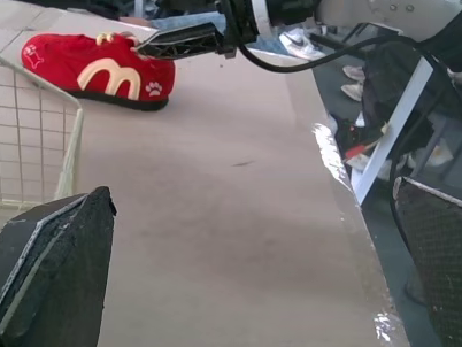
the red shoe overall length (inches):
6
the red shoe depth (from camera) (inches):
18
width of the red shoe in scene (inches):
3
